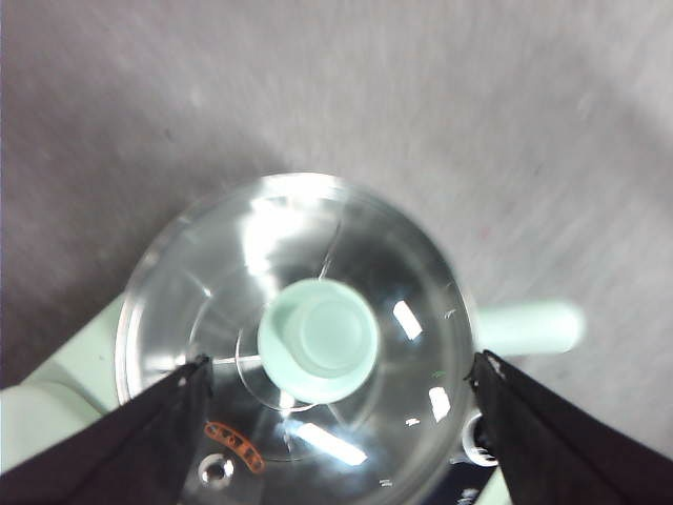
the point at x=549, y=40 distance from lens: 489 mm.
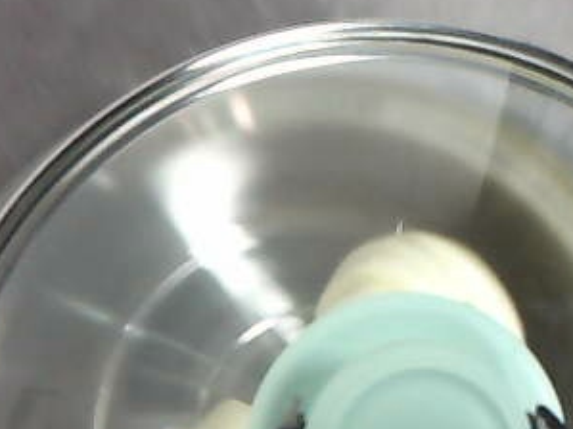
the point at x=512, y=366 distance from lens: 115 mm.
